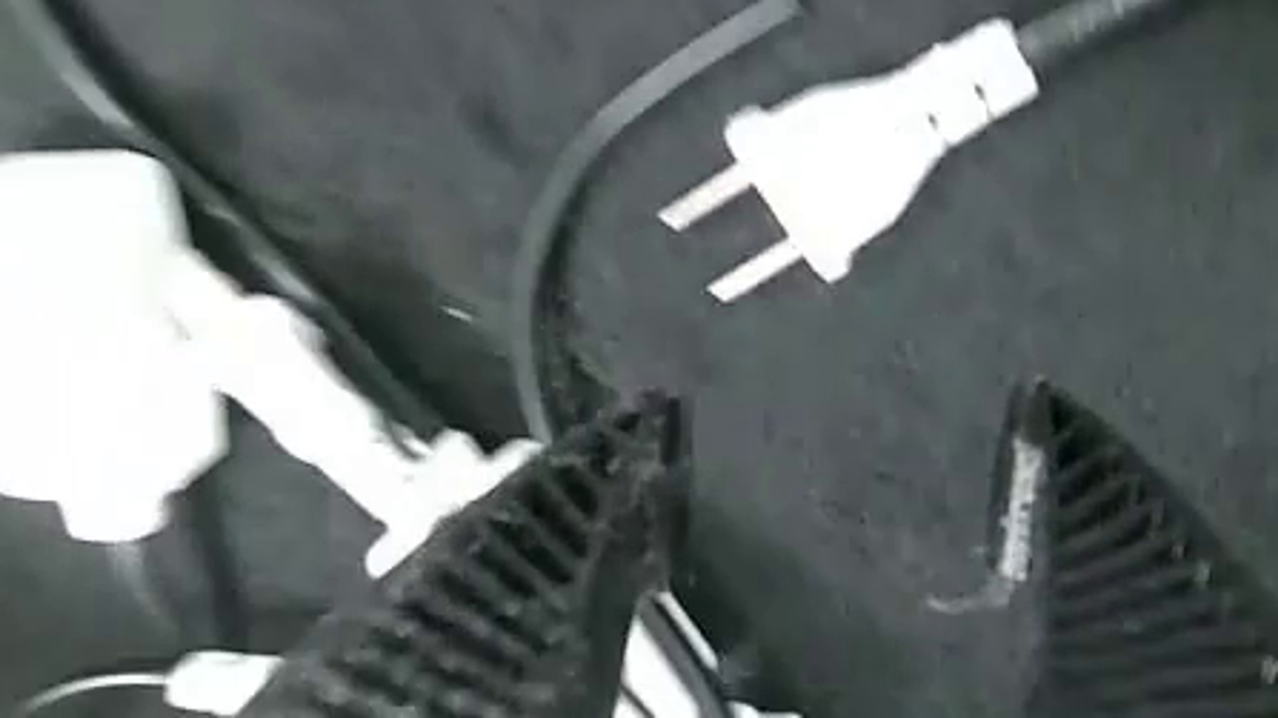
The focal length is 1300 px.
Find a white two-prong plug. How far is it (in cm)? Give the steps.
Position in the image: (850, 173)
Edges: (826, 88), (878, 233)
Span in pixels = sqrt((878 - 826)**2 + (233 - 88)**2) = 154 px
Actual span ~ 2.2 cm
Distance from the camera = focal length * actual span / span in pixels = 1300 * 2.2 / 154 = 18.6 cm
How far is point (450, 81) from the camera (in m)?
0.185
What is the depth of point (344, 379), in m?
0.186
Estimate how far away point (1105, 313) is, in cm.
18.7
